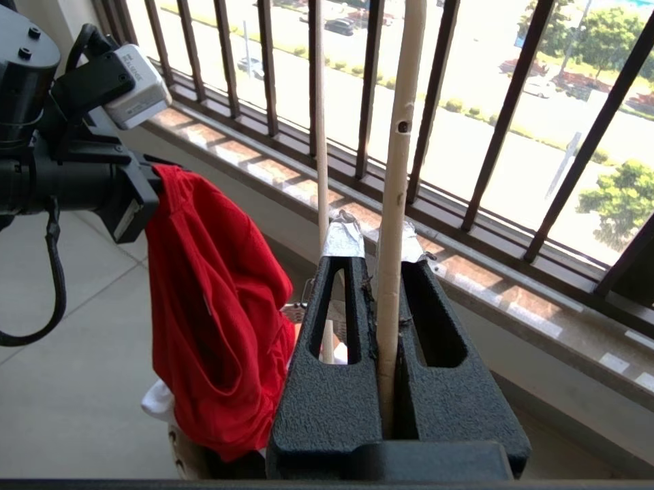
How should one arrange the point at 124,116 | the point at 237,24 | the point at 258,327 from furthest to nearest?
the point at 237,24
the point at 258,327
the point at 124,116

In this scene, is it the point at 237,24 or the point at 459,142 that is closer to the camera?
the point at 459,142

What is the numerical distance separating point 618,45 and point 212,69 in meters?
0.896

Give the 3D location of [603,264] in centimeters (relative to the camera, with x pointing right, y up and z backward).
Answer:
(51.7, -3.6, -81.4)

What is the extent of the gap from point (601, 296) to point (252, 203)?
794 mm

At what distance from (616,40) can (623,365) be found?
20.20 inches

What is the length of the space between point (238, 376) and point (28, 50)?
371mm

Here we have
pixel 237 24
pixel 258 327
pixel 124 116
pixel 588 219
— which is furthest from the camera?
pixel 237 24

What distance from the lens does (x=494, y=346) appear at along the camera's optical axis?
887 millimetres

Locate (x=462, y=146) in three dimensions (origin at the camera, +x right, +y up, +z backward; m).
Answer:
(0.248, 0.181, -0.807)

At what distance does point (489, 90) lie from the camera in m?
0.708

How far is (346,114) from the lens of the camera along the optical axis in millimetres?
939

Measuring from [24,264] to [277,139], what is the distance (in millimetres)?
799

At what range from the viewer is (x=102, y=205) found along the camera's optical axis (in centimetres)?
33.6

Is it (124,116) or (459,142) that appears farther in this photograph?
(459,142)

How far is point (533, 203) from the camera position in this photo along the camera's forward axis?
2.624 feet

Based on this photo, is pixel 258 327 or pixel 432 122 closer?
pixel 258 327

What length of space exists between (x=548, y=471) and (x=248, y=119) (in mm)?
1039

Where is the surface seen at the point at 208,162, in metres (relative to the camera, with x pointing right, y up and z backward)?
(-0.304, 0.213, -1.147)

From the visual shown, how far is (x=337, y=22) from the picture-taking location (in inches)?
31.65

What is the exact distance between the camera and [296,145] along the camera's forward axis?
3.414 ft

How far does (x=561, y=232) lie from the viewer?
0.819 m

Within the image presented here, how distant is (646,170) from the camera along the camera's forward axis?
2.156 ft
